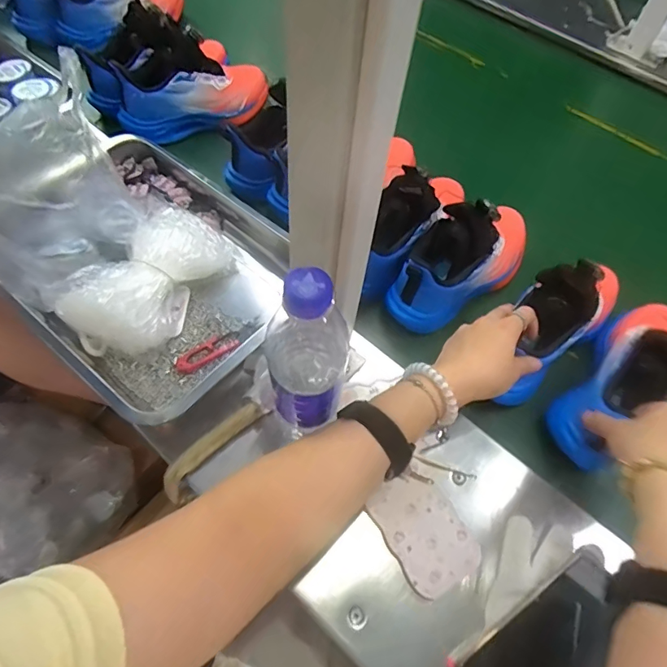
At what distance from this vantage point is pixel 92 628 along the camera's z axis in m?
0.196

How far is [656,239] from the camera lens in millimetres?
1019

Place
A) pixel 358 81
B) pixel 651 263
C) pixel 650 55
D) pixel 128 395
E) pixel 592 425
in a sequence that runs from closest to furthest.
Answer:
pixel 358 81, pixel 592 425, pixel 128 395, pixel 650 55, pixel 651 263

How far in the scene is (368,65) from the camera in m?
0.234

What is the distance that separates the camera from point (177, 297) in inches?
20.52

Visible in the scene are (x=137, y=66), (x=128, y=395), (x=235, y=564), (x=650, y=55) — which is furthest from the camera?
(x=650, y=55)

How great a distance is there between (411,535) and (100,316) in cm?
35.5

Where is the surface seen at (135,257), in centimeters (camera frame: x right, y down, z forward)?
(-21.2, -8.1, 49.8)

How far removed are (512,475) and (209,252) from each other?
0.401 m

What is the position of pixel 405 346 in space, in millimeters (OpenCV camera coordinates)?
(92, 17, 598)

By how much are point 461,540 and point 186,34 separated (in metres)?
0.732

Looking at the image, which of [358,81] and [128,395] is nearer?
[358,81]

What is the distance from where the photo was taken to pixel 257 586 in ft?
0.941

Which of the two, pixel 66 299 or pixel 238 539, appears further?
pixel 66 299

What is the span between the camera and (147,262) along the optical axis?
0.499 metres

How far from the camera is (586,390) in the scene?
0.476 m

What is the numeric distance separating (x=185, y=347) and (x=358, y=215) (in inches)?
10.57

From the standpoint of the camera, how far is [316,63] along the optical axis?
240 mm

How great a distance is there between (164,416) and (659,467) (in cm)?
39.1

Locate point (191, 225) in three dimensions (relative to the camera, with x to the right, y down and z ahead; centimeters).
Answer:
(-16.5, -12.5, 54.1)

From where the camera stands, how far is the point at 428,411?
0.370 metres

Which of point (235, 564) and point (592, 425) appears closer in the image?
point (235, 564)

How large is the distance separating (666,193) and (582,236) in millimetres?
180
